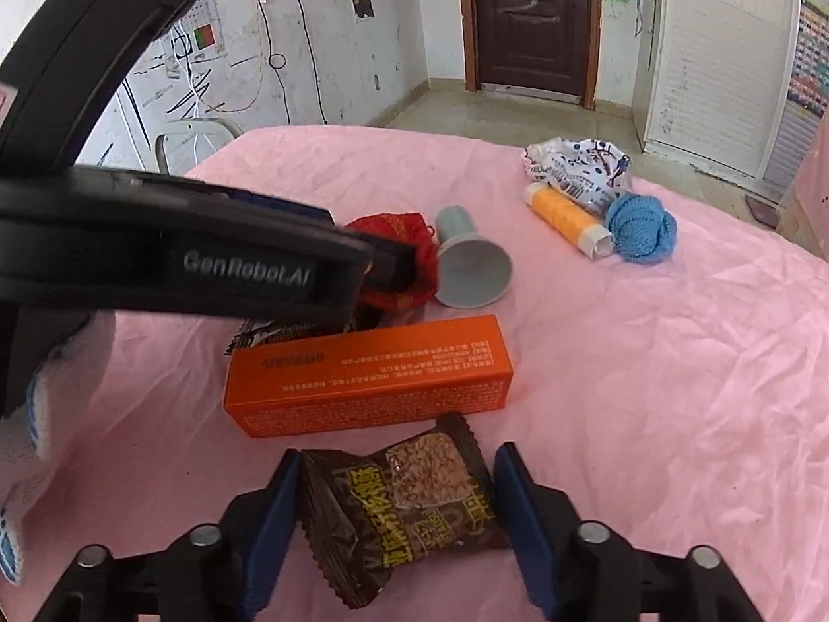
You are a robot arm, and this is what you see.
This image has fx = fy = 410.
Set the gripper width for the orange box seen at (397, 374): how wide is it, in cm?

Around 3.0cm

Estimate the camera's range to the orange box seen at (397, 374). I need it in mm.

Around 118mm

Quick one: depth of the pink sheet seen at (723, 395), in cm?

Around 12.1cm

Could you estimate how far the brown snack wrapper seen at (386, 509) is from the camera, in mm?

Around 101mm

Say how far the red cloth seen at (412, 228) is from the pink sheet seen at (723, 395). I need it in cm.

Around 14.2cm

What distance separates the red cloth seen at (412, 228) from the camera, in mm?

Around 150mm

